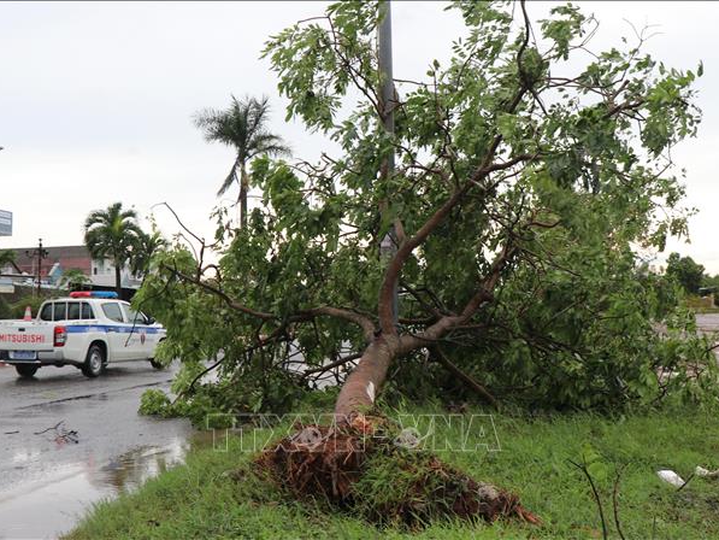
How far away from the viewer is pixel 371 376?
21.5ft

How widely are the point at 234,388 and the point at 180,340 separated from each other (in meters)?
0.86

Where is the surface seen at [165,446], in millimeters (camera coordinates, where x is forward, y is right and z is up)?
(8533, -2159, -1964)

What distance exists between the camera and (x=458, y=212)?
7.52 meters

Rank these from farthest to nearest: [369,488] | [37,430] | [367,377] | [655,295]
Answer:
[37,430], [655,295], [367,377], [369,488]

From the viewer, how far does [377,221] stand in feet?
25.5

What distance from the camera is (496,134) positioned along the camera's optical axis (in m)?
6.71

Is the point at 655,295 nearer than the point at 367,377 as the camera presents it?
No

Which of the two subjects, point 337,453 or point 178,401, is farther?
point 178,401

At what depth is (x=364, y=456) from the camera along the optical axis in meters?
4.56

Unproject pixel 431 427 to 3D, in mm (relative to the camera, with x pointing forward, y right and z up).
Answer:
(5984, 563, -1224)

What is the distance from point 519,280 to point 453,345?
102 cm

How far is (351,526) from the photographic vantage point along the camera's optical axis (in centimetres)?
425

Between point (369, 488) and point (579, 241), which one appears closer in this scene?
point (369, 488)

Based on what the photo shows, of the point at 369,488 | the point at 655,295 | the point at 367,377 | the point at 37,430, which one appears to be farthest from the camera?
the point at 37,430

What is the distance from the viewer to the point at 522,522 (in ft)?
14.1

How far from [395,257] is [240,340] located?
87.1 inches

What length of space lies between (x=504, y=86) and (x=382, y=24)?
169cm

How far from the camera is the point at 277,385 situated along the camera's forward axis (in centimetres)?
810

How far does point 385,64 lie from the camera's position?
814 centimetres

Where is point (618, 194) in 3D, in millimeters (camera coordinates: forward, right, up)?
(6252, 2104, 612)

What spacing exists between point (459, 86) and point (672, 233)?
308 cm

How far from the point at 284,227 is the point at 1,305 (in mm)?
28154
